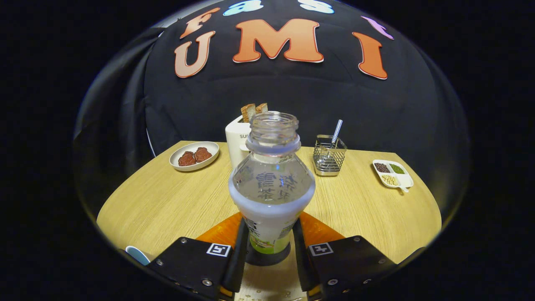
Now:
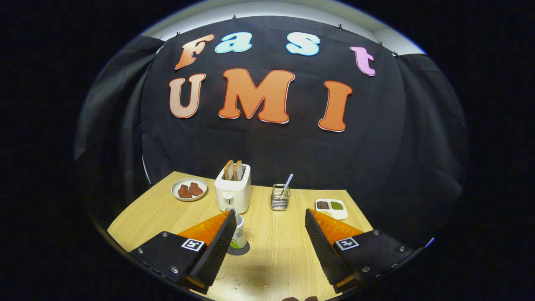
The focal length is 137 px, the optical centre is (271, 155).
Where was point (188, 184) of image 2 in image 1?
[193, 150]
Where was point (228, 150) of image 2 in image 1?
[248, 101]
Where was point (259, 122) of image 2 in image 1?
[287, 62]
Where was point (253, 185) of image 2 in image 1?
hidden
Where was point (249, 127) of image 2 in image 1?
[274, 69]
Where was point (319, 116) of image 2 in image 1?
[357, 59]
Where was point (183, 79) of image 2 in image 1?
[189, 42]
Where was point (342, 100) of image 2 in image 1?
[375, 50]
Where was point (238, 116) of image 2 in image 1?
[258, 58]
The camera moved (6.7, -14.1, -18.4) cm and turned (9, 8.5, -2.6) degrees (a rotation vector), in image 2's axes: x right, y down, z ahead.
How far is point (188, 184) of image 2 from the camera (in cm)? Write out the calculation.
In image 1: (193, 150)
Lens distortion: too large to triangulate
Depth by eye ~ 61.1 cm
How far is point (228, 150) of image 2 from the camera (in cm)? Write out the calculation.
In image 1: (248, 101)
Lens distortion: too large to triangulate
Depth by eye ~ 70.6 cm
